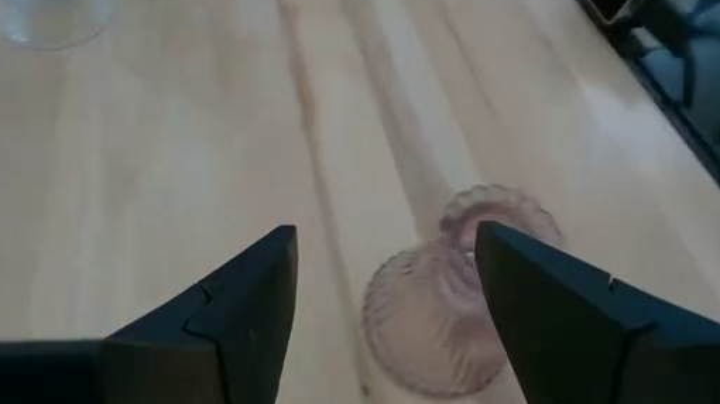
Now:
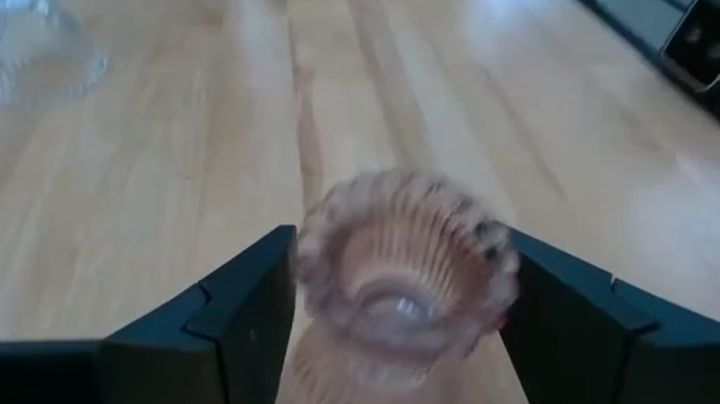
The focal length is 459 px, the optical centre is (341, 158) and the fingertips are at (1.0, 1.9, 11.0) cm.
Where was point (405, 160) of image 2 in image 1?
[380, 91]
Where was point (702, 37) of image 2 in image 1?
out of view
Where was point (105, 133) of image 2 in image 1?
[127, 74]
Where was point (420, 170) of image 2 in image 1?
[390, 99]
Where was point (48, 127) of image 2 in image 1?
[78, 67]
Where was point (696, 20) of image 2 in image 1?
out of view
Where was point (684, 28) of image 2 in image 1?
out of view
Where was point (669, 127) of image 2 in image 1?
[578, 53]
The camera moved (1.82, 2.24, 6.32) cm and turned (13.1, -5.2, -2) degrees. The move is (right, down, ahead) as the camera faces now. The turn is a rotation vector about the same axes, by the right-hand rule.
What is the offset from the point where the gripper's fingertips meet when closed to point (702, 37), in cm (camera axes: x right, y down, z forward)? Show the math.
Same point in image 1: out of view, so can't triangulate
Depth by eye ≈ 24.8 cm
Right of the camera ≈ 19.8 cm
Down from the camera ≈ -6.6 cm
Offset = (right, down, depth) − fingertips = (19.8, -6.6, 24.8) − (1.0, 1.9, 11.0) = (18.8, -8.5, 13.8) cm
Would closing now pinch that exact spot? no
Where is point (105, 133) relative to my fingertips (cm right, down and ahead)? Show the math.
Same point in image 1: (127, 74)
Lens distortion: small
Corrected for the turn = (127, 74) rotated by (-13.1, 5.2, 2) degrees = (180, 175)
Disparity in x = 180 − 105 = 75 px
Pixels from centre = 180 − 341 = -161 px
Depth = (focal length × move right − pixels from centre × move ahead) ÷ disparity = (459 × 1.82 − (-161) × 6.32) ÷ 75 = (835.38 − (-1017.52)) ÷ 75 = 1852.9 ÷ 75 = 24.7 cm
Right of the camera ≈ -12.8 cm
Down from the camera ≈ -1.4 cm
Offset = (right, down, depth) − fingertips = (-12.8, -1.4, 24.7) − (1.0, 1.9, 11.0) = (-13.8, -3.3, 13.7) cm
Would closing now pinch that exact spot? no
